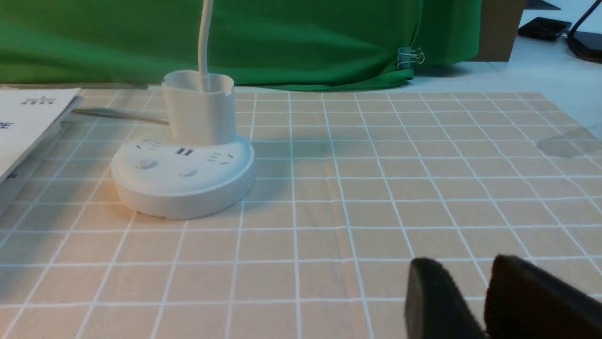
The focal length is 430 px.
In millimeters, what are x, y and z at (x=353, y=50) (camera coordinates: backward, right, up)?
(-631, 64, 187)

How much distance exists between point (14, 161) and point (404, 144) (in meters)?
0.41

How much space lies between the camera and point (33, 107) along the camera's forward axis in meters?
0.48

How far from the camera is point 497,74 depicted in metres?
0.73

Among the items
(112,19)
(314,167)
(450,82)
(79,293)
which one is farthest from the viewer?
(450,82)

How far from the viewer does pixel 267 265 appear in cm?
34.7

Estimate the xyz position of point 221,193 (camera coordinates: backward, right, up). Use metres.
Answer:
(-0.392, -0.081, -0.015)

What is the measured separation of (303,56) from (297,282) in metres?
0.40

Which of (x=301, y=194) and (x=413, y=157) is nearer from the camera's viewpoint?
(x=301, y=194)

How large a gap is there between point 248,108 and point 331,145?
0.15m

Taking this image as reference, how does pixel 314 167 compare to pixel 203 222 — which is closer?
pixel 203 222

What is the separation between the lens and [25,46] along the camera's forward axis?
0.58 metres

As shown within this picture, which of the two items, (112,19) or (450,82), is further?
(450,82)

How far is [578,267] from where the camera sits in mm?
356

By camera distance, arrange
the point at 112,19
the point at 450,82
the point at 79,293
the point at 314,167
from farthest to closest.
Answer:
the point at 450,82 → the point at 112,19 → the point at 314,167 → the point at 79,293

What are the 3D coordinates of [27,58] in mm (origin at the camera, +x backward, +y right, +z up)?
(-591, -390, 164)

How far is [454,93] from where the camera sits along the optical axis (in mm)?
655

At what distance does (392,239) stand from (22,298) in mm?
292

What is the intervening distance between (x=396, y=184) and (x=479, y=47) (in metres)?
0.43

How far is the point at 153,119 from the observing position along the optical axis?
54.8cm

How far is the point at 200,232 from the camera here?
14.83 inches

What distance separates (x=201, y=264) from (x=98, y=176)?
0.581 ft

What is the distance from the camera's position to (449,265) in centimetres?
35.4
